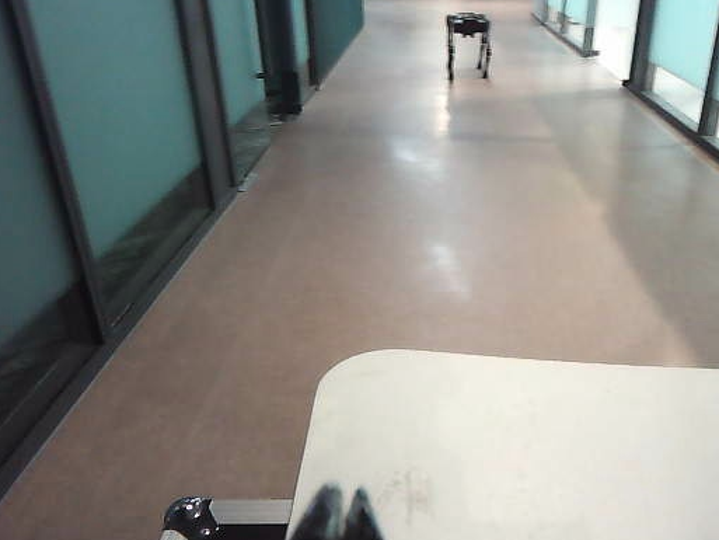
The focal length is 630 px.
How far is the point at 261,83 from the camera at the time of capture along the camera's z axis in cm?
356.4

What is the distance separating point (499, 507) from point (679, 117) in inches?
158.11

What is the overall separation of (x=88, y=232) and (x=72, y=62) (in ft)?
1.483

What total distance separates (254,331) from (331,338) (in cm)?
24.5

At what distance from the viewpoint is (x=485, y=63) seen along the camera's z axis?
5353mm

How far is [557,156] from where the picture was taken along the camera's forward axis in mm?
3324

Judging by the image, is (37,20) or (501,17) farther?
(501,17)

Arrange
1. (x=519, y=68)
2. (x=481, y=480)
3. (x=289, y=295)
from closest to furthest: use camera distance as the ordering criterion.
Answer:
(x=481, y=480) → (x=289, y=295) → (x=519, y=68)

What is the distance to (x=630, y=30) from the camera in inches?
183.19

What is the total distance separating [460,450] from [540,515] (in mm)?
56

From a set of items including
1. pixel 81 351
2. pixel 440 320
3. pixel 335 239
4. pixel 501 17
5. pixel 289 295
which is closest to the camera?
pixel 81 351

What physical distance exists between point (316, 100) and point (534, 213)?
8.169 feet

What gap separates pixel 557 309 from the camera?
1.974 metres

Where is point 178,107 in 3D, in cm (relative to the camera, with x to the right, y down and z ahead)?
(-66.6, -60.2, 240.7)

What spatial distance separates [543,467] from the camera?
1.080 ft

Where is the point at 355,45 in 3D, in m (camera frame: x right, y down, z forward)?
(-0.040, -2.227, 6.307)

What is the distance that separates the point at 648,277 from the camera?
83.73 inches

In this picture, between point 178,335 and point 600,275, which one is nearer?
point 178,335

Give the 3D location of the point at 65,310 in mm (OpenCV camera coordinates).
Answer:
(-757, 104, 1714)

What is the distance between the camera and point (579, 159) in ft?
10.709

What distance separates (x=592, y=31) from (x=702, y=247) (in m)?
3.954

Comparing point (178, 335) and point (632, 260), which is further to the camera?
point (632, 260)

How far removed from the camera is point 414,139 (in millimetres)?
3690
